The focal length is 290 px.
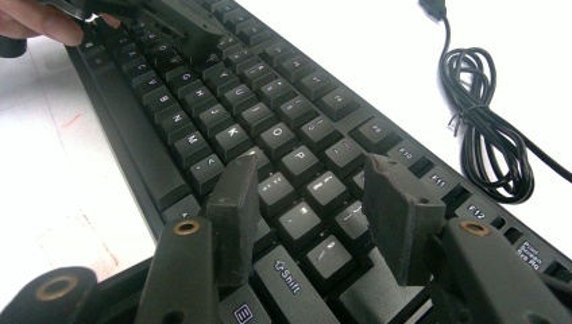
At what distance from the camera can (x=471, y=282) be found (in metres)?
0.05

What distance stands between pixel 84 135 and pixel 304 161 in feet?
0.47

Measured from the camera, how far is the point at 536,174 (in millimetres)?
156

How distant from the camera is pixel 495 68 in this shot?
18.5 centimetres

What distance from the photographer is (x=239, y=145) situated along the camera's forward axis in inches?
5.80

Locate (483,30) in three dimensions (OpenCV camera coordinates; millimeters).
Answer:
(158, -105, 230)

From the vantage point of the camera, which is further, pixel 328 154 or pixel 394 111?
pixel 394 111

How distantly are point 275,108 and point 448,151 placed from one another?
101mm

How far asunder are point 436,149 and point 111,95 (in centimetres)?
19.6

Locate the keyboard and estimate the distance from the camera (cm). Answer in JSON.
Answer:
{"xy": [270, 107], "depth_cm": 16.5}

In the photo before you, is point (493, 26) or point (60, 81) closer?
point (60, 81)

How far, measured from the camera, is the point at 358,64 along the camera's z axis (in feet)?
0.69

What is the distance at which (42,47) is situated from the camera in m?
0.24

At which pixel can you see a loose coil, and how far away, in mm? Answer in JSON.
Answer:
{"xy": [483, 135], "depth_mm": 159}

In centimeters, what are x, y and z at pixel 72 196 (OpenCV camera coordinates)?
(-11.6, 1.8, 15.8)

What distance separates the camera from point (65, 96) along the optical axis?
203 millimetres

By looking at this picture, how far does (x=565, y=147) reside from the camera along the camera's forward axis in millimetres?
165

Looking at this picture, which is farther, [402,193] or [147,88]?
[147,88]

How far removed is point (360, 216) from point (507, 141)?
8.9 cm
